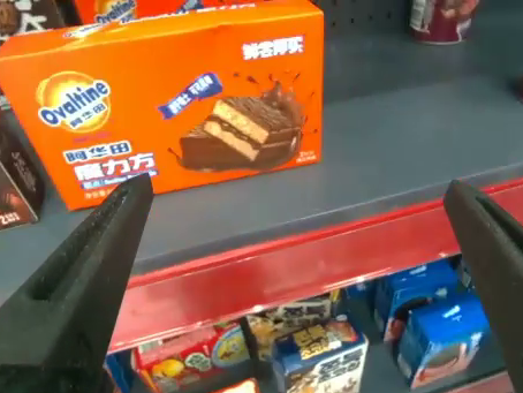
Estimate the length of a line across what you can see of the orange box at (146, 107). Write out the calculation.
Real size ≈ 17.2 cm
Opposite edges: (22, 125), (321, 82)
Apparent size = √((321 - 22)² + (125 - 82)²) = 302 px
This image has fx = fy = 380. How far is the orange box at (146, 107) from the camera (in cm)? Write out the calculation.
Distance from the camera = focal length × real size / apparent size = 380 × 17.2 / 302 = 21.6 cm
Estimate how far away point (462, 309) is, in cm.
50.8
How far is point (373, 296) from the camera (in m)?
0.624
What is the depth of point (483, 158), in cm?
26.3
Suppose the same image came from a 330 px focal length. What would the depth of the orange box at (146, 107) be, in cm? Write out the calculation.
Distance from the camera = focal length × real size / apparent size = 330 × 17.2 / 302 = 18.8 cm
